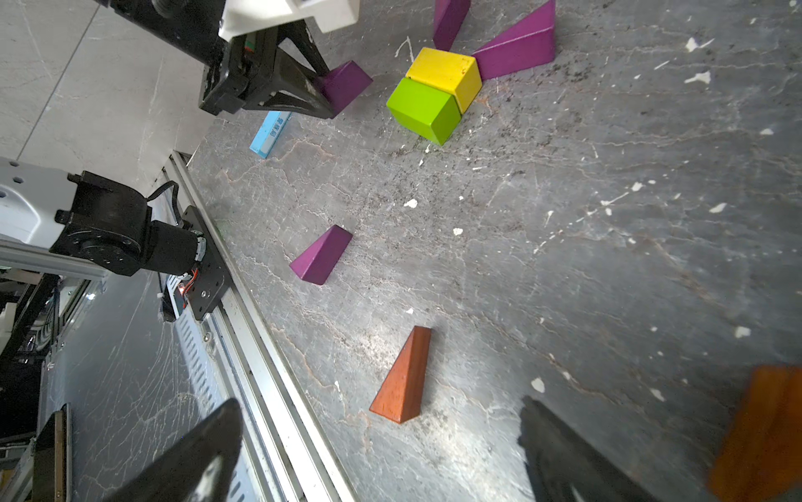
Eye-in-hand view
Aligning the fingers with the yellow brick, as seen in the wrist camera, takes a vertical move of 110 millimetres up.
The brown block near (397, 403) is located 99 millimetres from the end effector's fingertips.
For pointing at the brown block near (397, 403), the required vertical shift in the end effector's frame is down.
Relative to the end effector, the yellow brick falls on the right.
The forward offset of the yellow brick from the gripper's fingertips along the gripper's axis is 217 millimetres.
